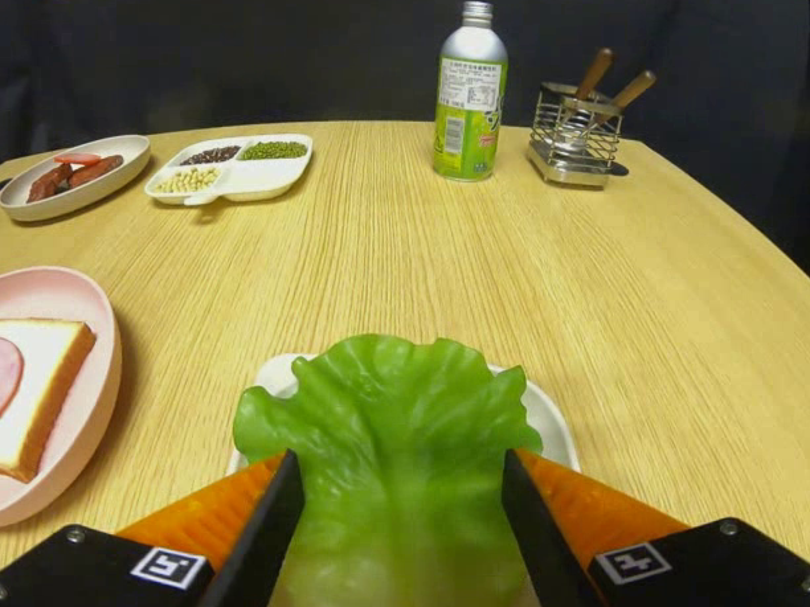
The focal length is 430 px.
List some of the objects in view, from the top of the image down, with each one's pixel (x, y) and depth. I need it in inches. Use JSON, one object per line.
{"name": "green bottle", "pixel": [473, 60], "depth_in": 13.7}
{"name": "metal wire basket", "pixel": [573, 140], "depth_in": 16.4}
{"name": "white divided plate", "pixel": [238, 180], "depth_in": 15.8}

